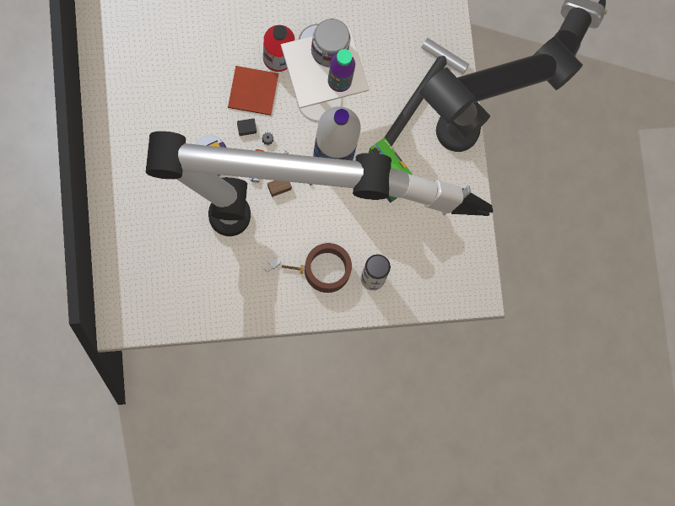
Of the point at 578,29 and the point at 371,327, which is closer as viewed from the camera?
the point at 578,29

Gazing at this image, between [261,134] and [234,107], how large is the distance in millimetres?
84

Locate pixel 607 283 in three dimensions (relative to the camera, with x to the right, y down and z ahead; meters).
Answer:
(0.734, 0.084, 4.460)

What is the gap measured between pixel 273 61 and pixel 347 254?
0.451 m

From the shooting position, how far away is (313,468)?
4.308 metres

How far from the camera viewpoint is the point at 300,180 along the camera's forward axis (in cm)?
312.1

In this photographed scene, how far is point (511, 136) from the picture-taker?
4.532m

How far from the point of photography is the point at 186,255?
11.540 ft

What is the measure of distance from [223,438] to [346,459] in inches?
12.96

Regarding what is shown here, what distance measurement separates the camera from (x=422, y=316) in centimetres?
352.0

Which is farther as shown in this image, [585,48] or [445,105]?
[585,48]

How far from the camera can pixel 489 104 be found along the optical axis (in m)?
4.548

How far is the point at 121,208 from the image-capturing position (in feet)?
11.583

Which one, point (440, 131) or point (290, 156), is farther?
point (440, 131)

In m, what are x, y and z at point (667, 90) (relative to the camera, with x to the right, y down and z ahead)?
(0.925, -0.455, 4.587)

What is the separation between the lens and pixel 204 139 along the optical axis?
3.465m

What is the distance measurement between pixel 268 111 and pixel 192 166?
1.769 feet

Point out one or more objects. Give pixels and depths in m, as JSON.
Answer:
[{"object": "bottle", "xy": [275, 48], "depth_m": 3.492}]
